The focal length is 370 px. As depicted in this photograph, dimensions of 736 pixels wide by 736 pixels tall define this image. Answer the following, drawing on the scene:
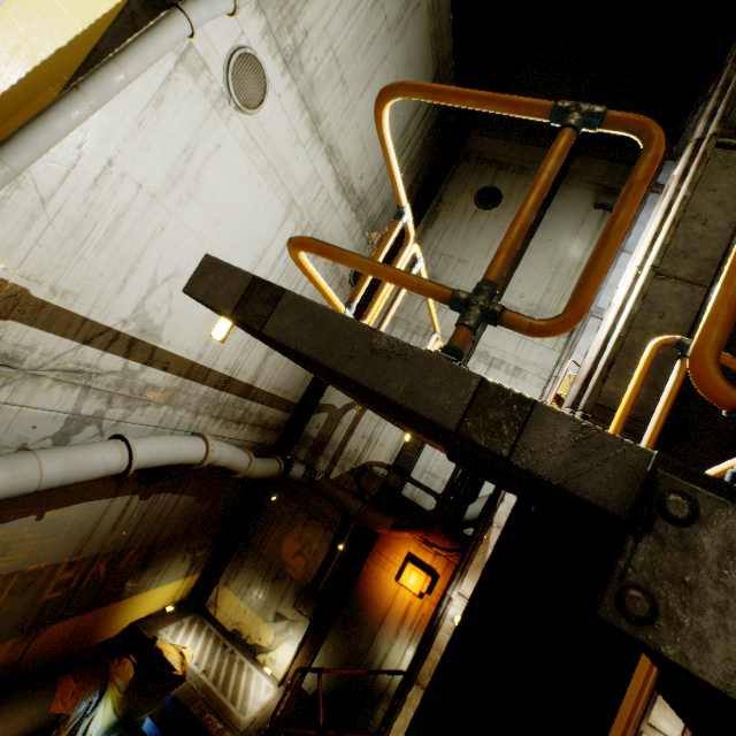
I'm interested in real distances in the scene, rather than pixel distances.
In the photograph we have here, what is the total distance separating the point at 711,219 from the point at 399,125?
322 inches

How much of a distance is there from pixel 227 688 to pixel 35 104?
36.0 feet

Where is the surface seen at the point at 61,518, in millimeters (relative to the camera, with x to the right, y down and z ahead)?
(-5016, 2456, 6023)

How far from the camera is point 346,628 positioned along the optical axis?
927 cm

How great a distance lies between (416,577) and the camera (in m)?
8.98

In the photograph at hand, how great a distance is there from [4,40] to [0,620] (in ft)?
25.9

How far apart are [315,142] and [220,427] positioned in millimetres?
6410

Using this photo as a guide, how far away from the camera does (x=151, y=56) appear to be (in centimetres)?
398

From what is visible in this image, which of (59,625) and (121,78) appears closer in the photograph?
(121,78)

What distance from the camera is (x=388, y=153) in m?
2.44

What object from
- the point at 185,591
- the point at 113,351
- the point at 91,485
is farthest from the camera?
the point at 185,591

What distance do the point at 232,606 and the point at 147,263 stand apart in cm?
944

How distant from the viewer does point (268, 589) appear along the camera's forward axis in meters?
10.1

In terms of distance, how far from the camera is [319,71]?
664cm

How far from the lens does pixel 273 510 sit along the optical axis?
34.9 ft

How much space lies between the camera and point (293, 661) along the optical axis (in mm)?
9352

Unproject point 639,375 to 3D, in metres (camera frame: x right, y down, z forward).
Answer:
(2.06, 0.06, 2.78)

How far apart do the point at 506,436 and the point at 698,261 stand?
11.4 ft

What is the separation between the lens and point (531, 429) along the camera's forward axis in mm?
1197

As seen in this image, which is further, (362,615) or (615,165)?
(615,165)

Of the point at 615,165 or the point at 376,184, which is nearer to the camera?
the point at 376,184

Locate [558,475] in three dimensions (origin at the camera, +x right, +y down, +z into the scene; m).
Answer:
(0.59, 0.33, 1.14)

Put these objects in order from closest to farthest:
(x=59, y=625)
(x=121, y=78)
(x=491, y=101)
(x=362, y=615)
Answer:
1. (x=491, y=101)
2. (x=121, y=78)
3. (x=59, y=625)
4. (x=362, y=615)
